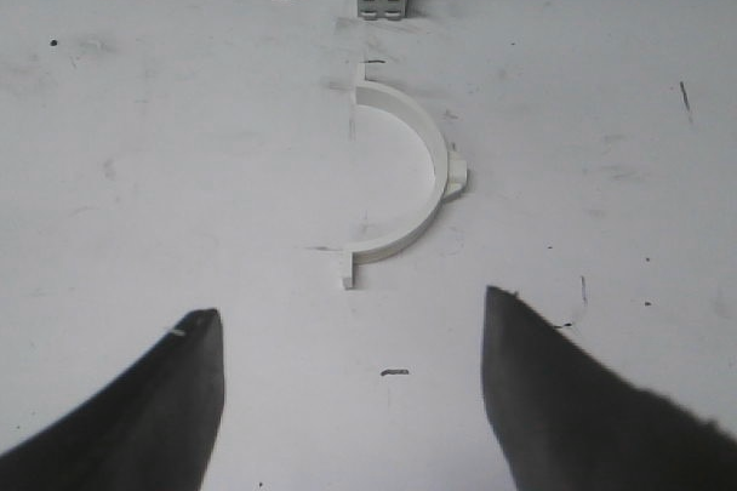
required vertical fingertip shift to the breaker seen at (375, 0), wrist frame: Up 0.04 metres
axial distance tip to the breaker seen at (375, 0): 0.35 metres
